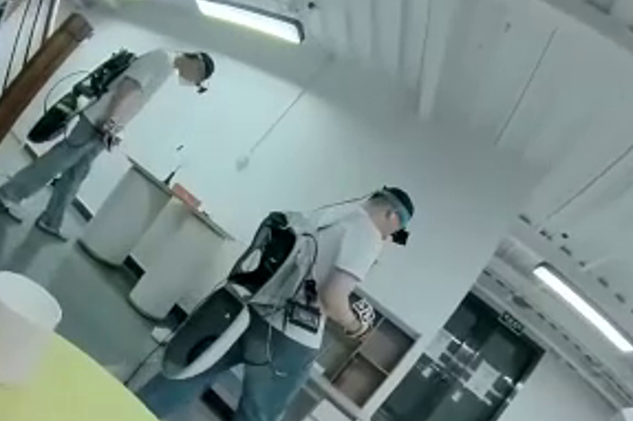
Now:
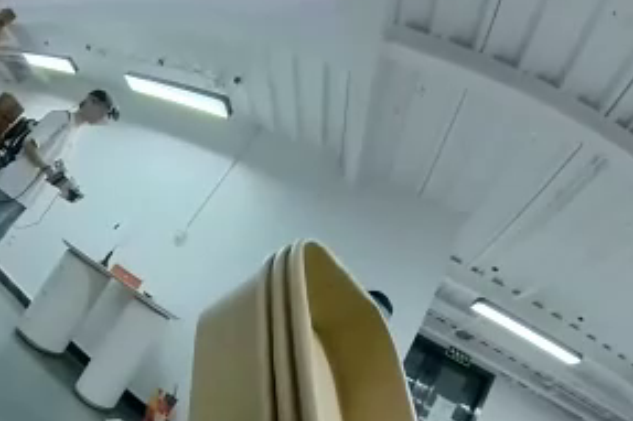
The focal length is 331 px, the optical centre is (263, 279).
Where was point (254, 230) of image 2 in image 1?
[318, 160]
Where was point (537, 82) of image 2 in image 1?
[628, 33]
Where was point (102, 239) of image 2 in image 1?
[165, 159]
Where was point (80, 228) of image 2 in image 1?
[144, 146]
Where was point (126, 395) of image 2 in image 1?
[176, 309]
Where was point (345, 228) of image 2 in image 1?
[415, 167]
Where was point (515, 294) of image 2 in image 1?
[581, 266]
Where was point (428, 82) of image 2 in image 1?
[514, 19]
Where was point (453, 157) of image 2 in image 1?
[534, 105]
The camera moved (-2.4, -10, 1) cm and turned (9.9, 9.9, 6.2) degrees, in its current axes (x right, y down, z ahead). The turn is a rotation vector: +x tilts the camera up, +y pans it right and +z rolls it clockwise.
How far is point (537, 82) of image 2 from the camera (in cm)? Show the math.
Match in image 1: (628, 33)
Lens distortion: too large to triangulate
Estimated depth ~ 117.8 cm
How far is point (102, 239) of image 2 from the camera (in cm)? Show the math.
Match in image 1: (165, 159)
Lens distortion: too large to triangulate
Estimated depth ~ 270.0 cm
